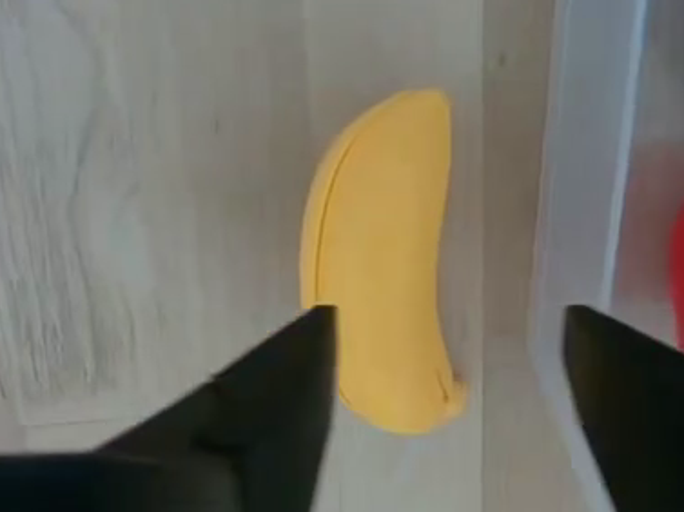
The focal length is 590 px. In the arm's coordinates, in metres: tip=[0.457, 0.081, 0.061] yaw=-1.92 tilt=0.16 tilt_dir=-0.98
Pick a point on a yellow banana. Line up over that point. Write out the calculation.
Yellow banana: at (374, 213)
Where the gripper would land: (429, 277)
Error right in the image: about -0.014 m
Error up in the image: about 0.017 m
Image right, in the arm's axes = (cos(yaw), sin(yaw)) = (cos(-1.92), sin(-1.92)) = (-0.342, -0.940)
Image up, in the arm's axes = (-sin(yaw), cos(yaw)) = (0.940, -0.342)
Move = error right * image right + error up * image up = -0.014 * (-0.342, -0.940) + 0.017 * (0.940, -0.342) = (0.021, 0.007) m
Target = tip + move = (0.457, 0.081) + (0.021, 0.007) = (0.478, 0.088) m
Distance to move = sqrt(0.021^2 + 0.007^2) = 0.022 m
Already lined up (within 0.02 m)? 0.022 >= 0.02, so no
